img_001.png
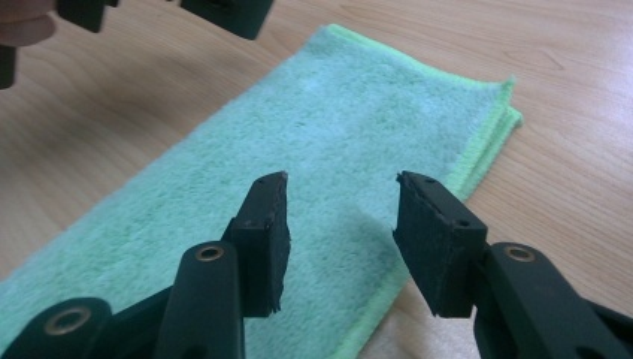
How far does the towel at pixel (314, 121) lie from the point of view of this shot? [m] 0.168 m.
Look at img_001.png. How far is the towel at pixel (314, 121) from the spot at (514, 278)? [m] 0.125 m.
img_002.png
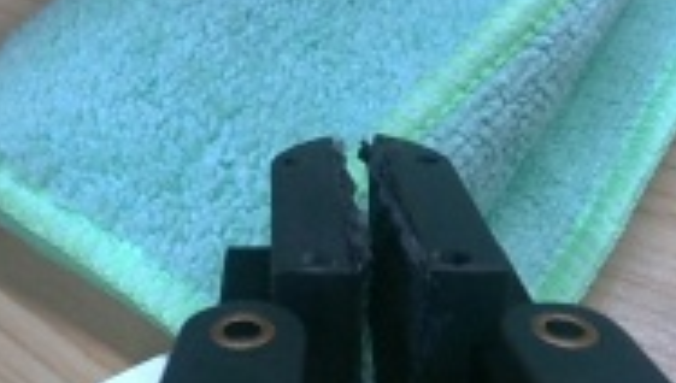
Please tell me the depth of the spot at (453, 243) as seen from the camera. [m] 0.076 m.
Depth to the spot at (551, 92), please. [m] 0.122 m.
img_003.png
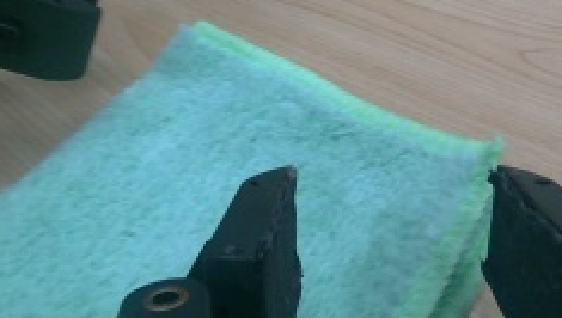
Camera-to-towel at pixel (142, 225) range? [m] 0.142 m.
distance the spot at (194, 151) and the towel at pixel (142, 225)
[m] 0.029 m.
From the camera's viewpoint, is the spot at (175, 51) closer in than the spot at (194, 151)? No.
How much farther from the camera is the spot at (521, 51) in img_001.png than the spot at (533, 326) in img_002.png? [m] 0.119 m.
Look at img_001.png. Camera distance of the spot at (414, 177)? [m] 0.092 m.
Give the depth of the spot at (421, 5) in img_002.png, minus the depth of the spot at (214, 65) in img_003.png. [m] -0.040 m.
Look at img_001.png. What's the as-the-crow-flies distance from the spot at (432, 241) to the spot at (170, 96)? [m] 0.193 m.
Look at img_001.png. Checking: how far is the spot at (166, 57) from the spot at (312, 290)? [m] 0.219 m.
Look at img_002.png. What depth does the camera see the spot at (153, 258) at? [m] 0.112 m.
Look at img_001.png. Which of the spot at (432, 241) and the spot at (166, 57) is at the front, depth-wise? The spot at (432, 241).
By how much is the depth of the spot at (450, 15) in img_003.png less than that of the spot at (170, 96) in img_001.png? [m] 0.028 m.
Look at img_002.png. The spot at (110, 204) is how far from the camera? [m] 0.119 m.
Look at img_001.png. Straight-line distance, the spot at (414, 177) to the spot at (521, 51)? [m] 0.155 m.
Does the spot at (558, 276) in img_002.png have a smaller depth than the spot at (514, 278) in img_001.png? No.
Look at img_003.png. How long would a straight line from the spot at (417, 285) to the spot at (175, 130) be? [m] 0.095 m.
